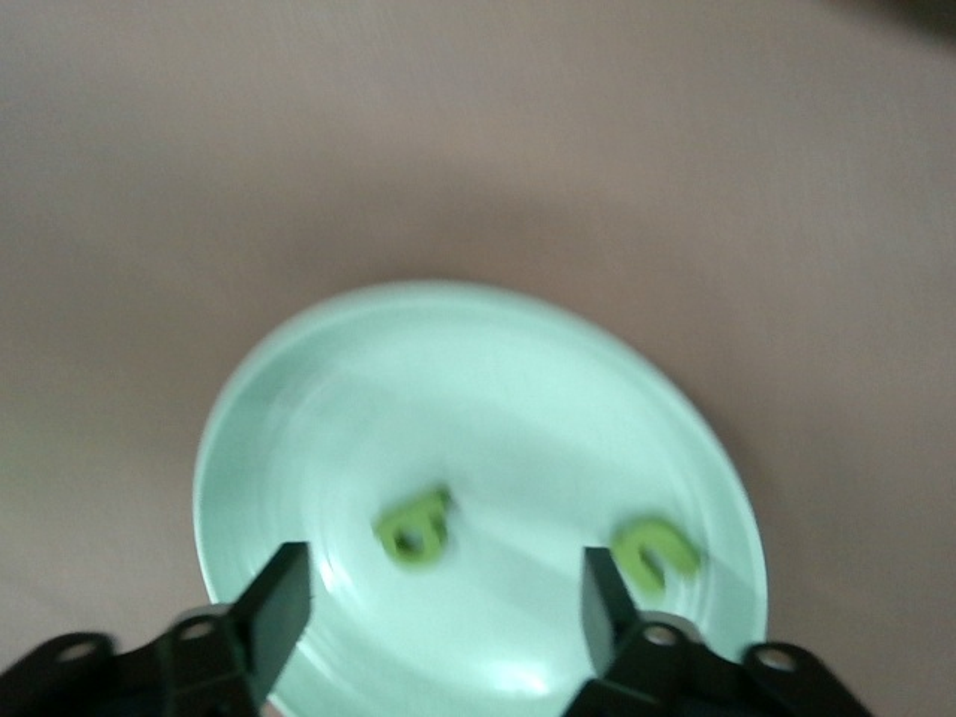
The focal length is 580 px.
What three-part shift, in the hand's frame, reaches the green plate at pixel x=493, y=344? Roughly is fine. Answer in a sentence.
Seen from the gripper's frame, the fingertips reach the green plate at pixel x=493, y=344 by moving 1 in to the right, 3 in up and 1 in forward.
